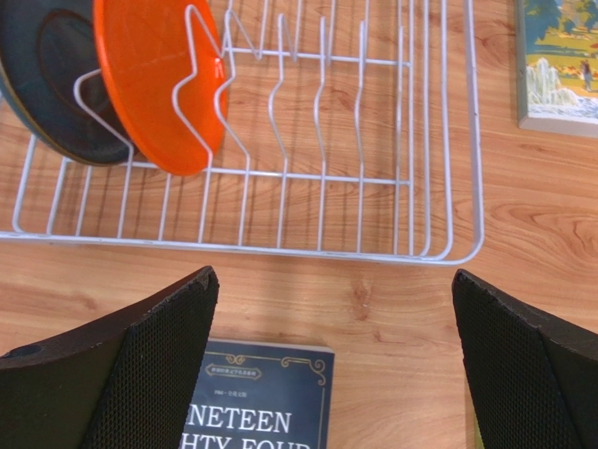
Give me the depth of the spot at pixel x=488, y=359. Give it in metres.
0.107

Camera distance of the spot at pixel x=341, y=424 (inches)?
11.9

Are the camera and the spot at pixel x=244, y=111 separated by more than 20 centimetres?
Yes

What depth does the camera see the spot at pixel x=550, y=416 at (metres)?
0.075

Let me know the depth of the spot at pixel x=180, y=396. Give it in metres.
0.117

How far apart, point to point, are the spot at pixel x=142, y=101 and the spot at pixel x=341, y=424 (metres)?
0.263

